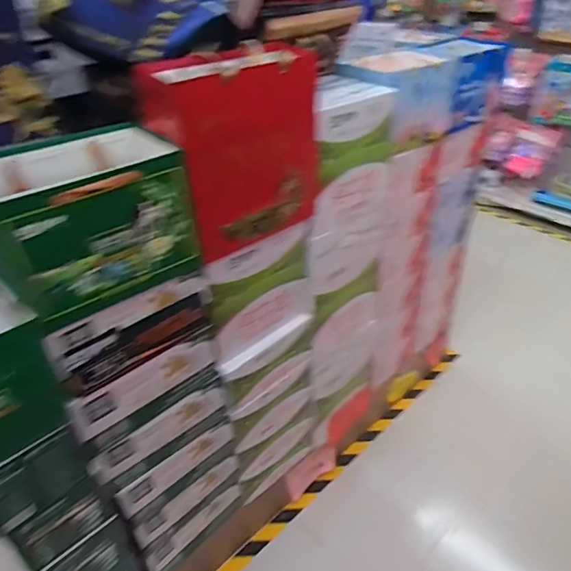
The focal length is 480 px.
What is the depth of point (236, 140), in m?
0.825
